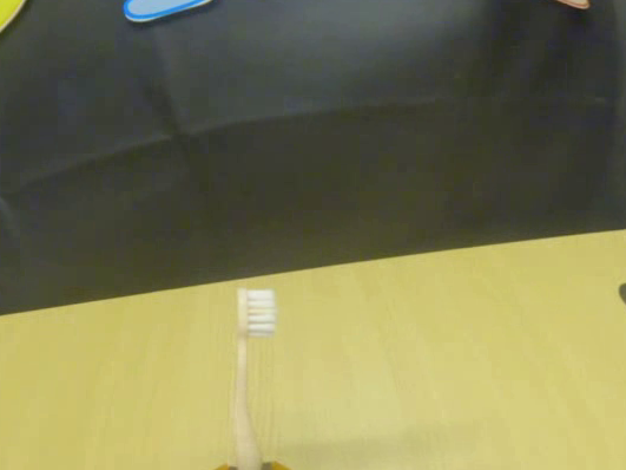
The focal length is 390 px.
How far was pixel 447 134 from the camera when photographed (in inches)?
16.93

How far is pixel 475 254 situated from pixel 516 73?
274 mm

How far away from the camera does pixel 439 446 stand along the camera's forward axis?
0.23 m

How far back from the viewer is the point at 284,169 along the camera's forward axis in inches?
17.87

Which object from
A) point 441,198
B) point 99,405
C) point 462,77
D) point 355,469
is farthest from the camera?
point 441,198

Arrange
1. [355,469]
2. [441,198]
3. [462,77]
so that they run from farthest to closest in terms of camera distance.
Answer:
[441,198] > [462,77] > [355,469]

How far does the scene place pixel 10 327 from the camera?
1.298 feet

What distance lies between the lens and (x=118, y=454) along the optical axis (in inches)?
8.84

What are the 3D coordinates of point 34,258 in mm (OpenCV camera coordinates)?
(-443, 22, 489)

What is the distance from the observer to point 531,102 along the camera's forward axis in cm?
40.7

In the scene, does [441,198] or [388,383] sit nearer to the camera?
[388,383]

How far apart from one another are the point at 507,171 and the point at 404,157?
0.488 ft

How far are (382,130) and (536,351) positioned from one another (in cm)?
31.2

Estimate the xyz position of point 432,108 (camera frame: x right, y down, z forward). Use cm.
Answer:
(14.4, -17.4, 41.3)

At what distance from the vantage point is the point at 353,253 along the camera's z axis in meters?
0.51

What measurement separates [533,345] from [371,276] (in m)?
0.20

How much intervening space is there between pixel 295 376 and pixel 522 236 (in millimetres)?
411

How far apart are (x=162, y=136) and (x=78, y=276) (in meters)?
0.29

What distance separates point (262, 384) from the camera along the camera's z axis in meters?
0.30

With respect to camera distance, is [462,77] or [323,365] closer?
[323,365]

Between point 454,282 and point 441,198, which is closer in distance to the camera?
point 454,282

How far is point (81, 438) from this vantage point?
0.24m

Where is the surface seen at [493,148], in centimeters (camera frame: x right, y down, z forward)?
(23.4, -13.5, 43.9)
